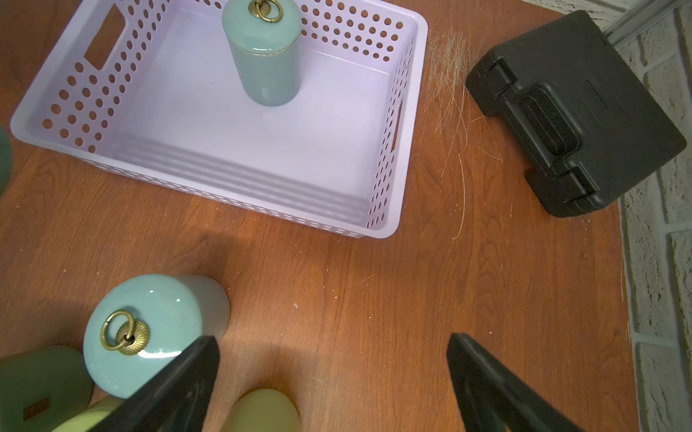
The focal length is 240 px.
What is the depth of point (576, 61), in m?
0.319
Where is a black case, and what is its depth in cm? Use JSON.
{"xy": [597, 134], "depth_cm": 29.5}
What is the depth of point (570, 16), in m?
0.341
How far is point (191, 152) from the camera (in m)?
0.293
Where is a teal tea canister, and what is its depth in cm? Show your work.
Location: (260, 23)
Endpoints: (231, 53), (298, 53)
Size in pixels = 298 - 231 = 67 px
Real size: about 6.8 cm
Depth = focal length * real size / size in pixels = 240 * 6.8 / 67 = 24.4 cm
